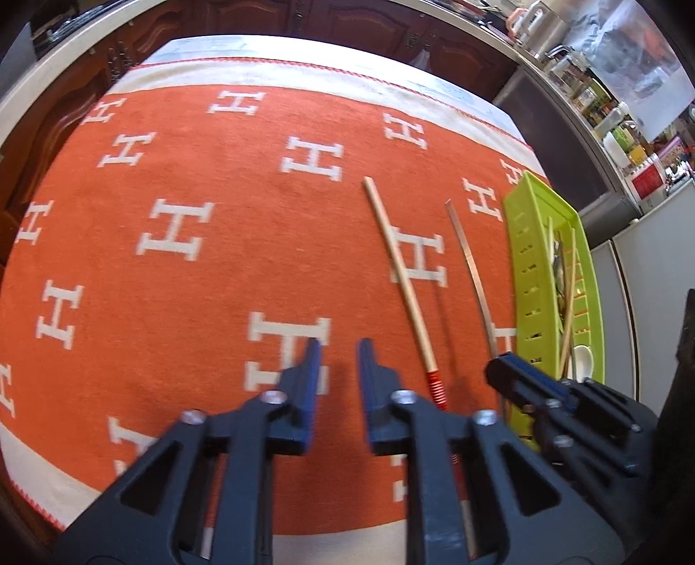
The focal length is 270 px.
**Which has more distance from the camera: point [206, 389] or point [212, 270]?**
point [212, 270]

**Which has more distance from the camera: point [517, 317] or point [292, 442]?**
point [517, 317]

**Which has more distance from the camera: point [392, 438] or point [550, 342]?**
point [550, 342]

